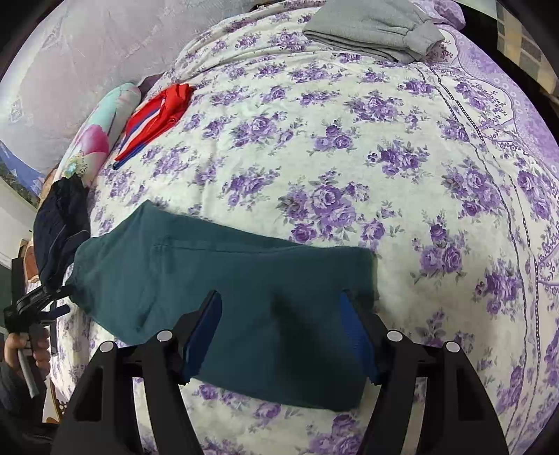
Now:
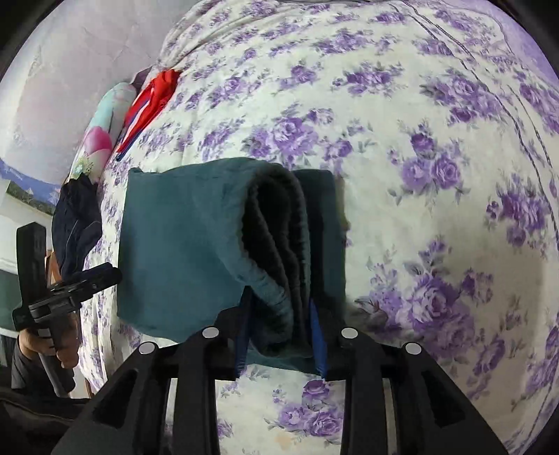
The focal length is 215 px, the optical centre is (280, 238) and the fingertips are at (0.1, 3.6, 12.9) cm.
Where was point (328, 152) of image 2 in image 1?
[365, 232]
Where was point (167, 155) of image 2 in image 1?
[183, 186]
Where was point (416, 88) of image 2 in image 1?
[439, 177]
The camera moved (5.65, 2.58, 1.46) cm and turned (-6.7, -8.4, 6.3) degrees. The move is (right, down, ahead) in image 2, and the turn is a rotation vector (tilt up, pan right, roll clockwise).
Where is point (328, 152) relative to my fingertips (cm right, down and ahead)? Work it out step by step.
Match in image 1: (365, 232)
Lens distortion: small
Without the rotation = (365, 232) rotated by (6.7, 8.4, -6.3) degrees = (403, 193)
Parallax in x = 403 − 328 = 75 px
Pixels from centre = 403 − 280 = 123 px
Depth = (focal length × move right − pixels from centre × move ahead) / parallax = (215 × 5.65 − 123 × 1.46) / 75 = (1214.75 − 179.58) / 75 = 1035.17 / 75 = 13.8 cm
Right of the camera ≈ 3.3 cm
Down from the camera ≈ -5.9 cm
Offset = (right, down, depth) − fingertips = (3.3, -5.9, 13.8) − (0.1, 3.6, 12.9) = (3.2, -9.5, 0.9) cm
Would the fingertips close on that exact spot? no
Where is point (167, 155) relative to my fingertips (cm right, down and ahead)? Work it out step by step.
Match in image 1: (183, 186)
Lens distortion: too large to triangulate
Depth by eye ≈ 25.4 cm
Right of the camera ≈ -15.7 cm
Down from the camera ≈ -11.5 cm
Offset = (right, down, depth) − fingertips = (-15.7, -11.5, 25.4) − (0.1, 3.6, 12.9) = (-15.8, -15.1, 12.5) cm
Would the fingertips close on that exact spot? no
